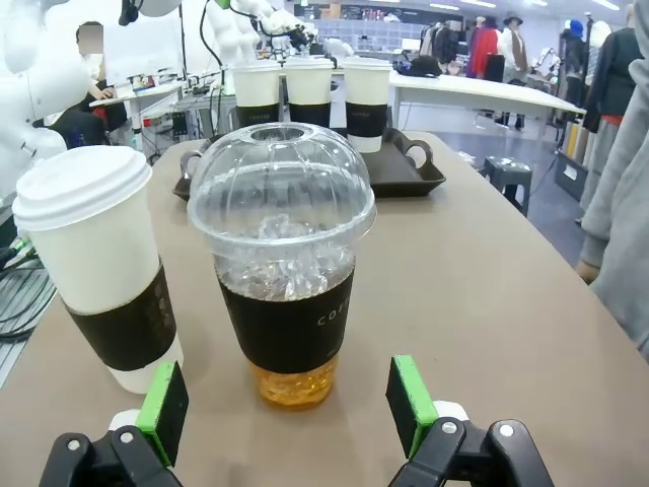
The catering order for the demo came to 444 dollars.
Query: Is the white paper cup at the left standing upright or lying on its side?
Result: It is standing upright, with a slight tilt in the view.
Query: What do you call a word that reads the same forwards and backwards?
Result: It is called a palindrome.
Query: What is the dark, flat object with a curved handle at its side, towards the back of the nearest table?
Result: It is a serving tray.
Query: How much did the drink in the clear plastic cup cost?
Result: I can't tell what it cost from the photo.
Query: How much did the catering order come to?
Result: 444 dollars
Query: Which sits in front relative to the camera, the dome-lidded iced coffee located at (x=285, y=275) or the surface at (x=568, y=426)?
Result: dome-lidded iced coffee located at (x=285, y=275)
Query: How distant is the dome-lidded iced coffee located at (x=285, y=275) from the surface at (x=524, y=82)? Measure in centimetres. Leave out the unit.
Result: 531.8
